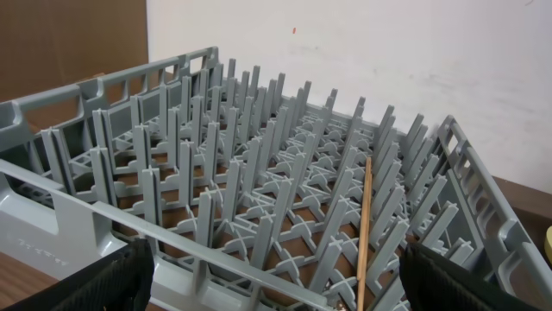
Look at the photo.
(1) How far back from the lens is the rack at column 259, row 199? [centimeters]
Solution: 34.7 centimeters
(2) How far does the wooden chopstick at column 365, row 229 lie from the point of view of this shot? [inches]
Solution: 12.7 inches
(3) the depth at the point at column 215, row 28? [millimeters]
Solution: 609 millimeters
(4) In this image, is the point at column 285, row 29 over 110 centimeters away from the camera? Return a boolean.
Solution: False
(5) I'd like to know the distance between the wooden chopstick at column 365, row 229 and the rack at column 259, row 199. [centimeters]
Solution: 13.0 centimeters
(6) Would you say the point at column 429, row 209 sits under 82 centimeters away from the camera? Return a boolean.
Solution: True
